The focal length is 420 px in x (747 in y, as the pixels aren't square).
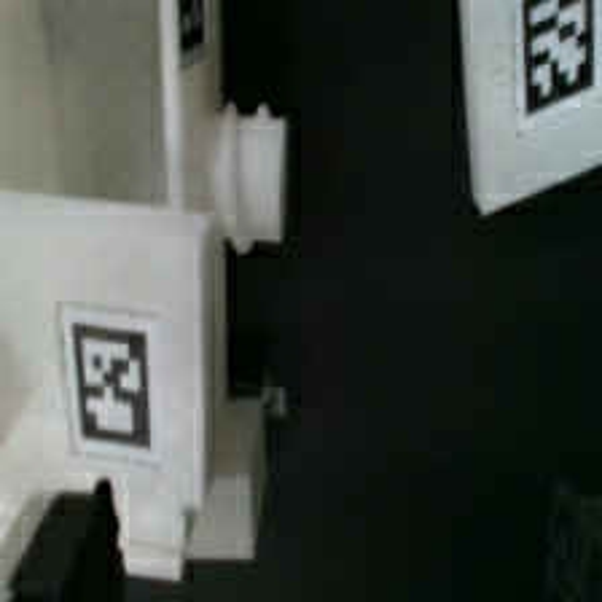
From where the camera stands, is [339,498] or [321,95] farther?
[339,498]

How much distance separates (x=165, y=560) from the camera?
12.7 cm

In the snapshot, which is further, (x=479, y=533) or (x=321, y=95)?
(x=479, y=533)

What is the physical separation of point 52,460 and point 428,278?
0.13m

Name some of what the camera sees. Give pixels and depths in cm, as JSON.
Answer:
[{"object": "short round peg", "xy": [248, 167], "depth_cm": 12.0}]

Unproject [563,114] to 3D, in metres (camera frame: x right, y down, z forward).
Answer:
(0.080, -0.032, 0.133)

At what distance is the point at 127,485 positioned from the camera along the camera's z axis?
0.12 meters

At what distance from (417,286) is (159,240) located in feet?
0.32

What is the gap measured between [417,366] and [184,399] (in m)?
0.10

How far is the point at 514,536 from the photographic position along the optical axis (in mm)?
184

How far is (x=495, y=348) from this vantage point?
165mm

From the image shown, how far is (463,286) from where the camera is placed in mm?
161

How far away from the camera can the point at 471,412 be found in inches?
6.79

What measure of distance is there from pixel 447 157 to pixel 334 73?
0.142ft

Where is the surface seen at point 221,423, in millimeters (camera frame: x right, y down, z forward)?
(-33, 28, 166)

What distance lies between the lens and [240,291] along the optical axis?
0.17m

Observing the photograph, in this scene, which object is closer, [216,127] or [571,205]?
[216,127]

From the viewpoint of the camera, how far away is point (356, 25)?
14.2 cm
